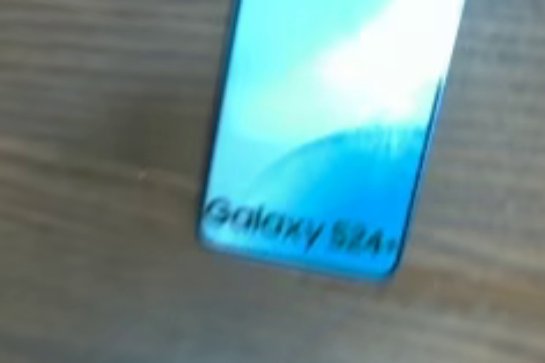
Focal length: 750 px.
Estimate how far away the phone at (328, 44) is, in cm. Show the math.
True span ~ 7.4 cm
Opposite edges: (232, 26), (448, 67)
Span in pixels = sqrt((448 - 232)**2 + (67 - 26)**2) = 220 px
Depth = focal length * true span / span in pixels = 750 * 7.4 / 220 = 25.2 cm
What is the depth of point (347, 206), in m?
0.266
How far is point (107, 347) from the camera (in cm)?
29.0
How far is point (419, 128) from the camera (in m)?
0.261
